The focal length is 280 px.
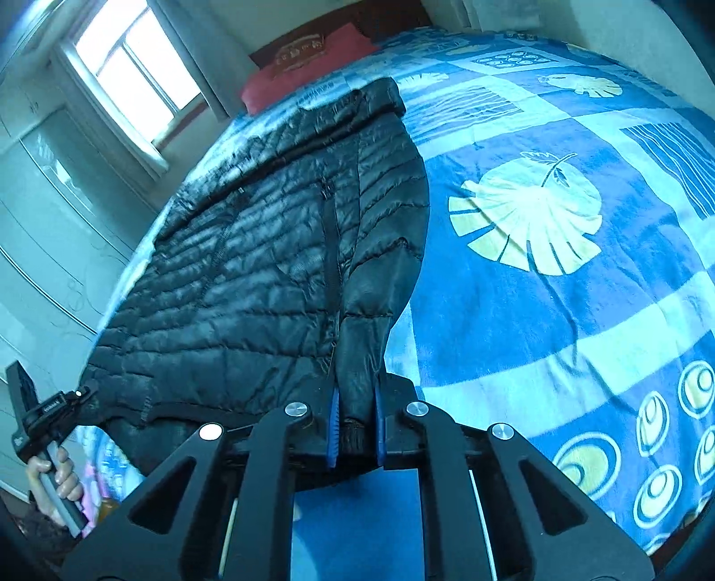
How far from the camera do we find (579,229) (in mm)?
140

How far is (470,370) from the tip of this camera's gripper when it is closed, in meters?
0.058

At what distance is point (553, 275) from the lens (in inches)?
5.34

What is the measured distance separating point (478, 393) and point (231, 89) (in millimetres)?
2080

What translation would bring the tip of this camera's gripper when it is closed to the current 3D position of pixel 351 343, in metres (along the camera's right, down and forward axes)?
(-0.004, -0.014, -0.017)

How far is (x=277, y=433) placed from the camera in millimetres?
65

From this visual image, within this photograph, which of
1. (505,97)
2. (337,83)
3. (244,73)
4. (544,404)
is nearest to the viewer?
(544,404)

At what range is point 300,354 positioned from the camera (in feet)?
0.539

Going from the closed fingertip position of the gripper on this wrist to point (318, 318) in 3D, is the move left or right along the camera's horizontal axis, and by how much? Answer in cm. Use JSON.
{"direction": "left", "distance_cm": 2.6}

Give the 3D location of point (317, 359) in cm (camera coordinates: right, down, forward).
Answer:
(-2.3, 4.1, 15.8)

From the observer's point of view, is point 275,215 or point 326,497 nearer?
point 326,497

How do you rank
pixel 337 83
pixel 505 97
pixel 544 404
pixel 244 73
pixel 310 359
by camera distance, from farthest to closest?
1. pixel 244 73
2. pixel 337 83
3. pixel 505 97
4. pixel 310 359
5. pixel 544 404

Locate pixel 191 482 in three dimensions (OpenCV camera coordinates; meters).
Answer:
(-0.039, 0.046, 0.044)

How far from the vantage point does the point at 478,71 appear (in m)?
0.357

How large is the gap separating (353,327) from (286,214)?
198 millimetres

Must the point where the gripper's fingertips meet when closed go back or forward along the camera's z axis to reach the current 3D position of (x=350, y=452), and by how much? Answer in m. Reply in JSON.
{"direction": "back", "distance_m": 0.047}

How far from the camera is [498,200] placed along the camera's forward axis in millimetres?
187

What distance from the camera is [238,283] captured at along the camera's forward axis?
24.0 cm

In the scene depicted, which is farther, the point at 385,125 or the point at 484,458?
the point at 385,125

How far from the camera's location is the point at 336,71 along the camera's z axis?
1.029m

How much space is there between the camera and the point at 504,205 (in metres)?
0.182

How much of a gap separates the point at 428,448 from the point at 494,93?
432 millimetres

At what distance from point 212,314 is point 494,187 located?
10.60 inches

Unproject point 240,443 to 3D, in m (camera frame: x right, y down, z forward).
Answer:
(-0.034, 0.044, 0.065)

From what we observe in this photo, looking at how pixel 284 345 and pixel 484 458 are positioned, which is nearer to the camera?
pixel 484 458

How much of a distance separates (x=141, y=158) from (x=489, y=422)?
8.609 feet
